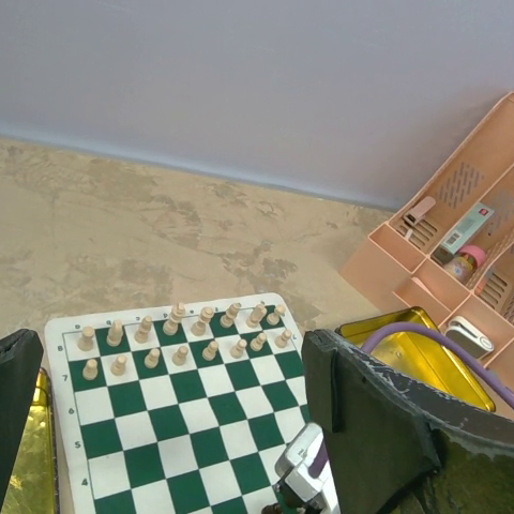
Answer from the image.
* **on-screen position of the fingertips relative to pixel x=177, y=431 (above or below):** above
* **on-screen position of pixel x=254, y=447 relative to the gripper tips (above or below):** below
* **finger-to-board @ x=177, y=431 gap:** 0.388m
